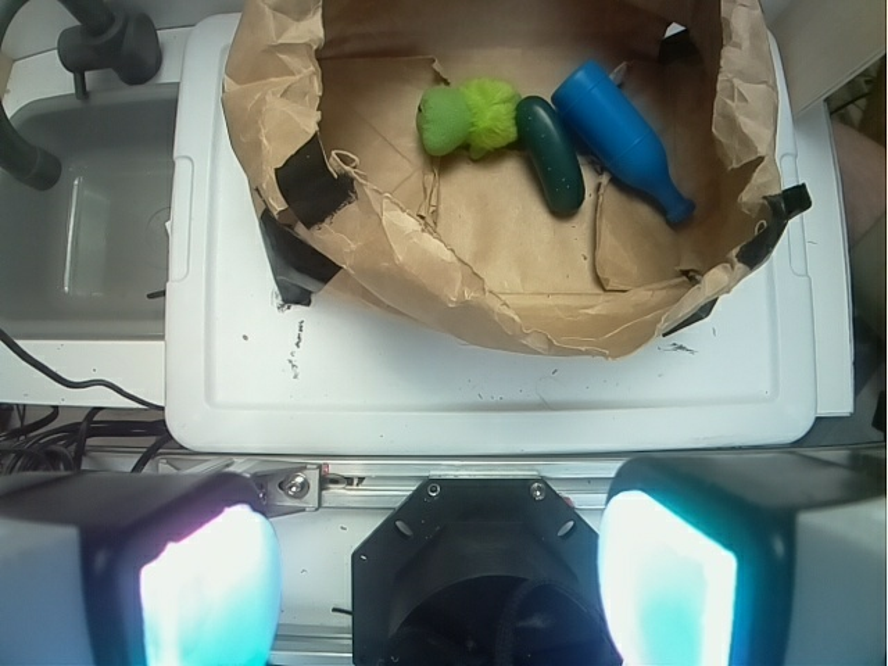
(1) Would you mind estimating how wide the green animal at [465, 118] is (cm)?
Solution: 3.7 cm
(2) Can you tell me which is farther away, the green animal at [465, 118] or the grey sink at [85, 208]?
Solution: The grey sink
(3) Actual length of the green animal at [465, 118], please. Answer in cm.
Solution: 5.7 cm
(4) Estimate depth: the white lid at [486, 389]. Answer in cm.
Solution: 28.0 cm
